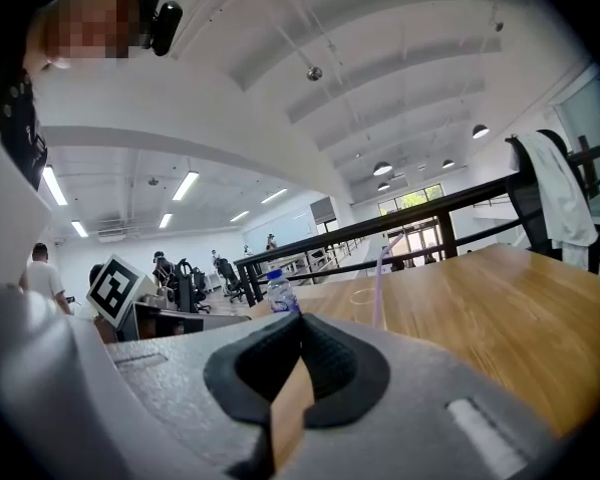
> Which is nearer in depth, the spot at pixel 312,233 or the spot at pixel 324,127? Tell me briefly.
The spot at pixel 324,127.
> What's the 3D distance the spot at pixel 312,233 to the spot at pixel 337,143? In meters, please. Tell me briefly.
Somewhere around 3.03m.
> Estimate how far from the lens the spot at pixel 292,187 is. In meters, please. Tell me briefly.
The camera is 5.40m from the spot at pixel 292,187.
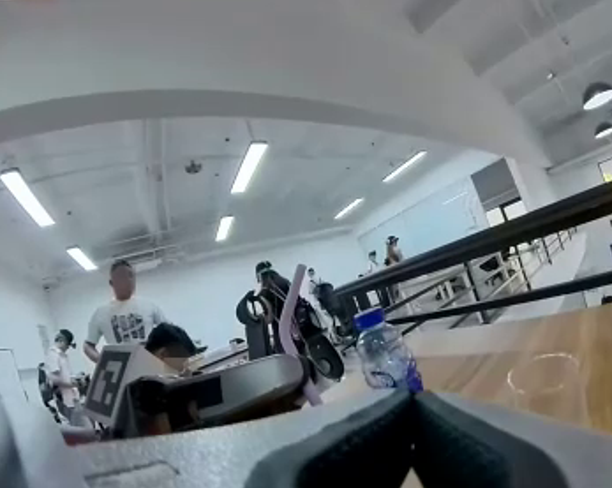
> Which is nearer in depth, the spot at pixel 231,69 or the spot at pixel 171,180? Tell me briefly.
The spot at pixel 231,69.
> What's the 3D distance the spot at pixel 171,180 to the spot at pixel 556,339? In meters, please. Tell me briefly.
Somewhere around 5.51m.
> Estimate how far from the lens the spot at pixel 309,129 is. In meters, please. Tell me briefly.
The camera is 4.43m from the spot at pixel 309,129.
